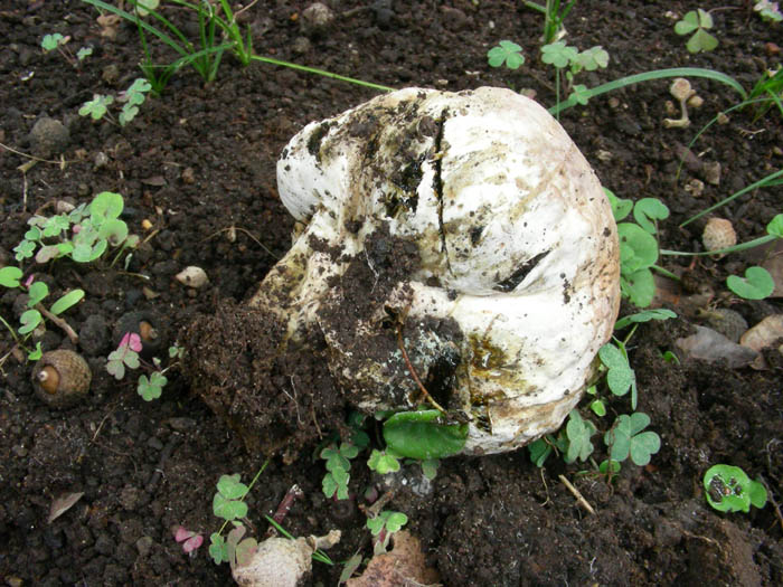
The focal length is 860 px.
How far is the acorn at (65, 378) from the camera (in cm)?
33.2
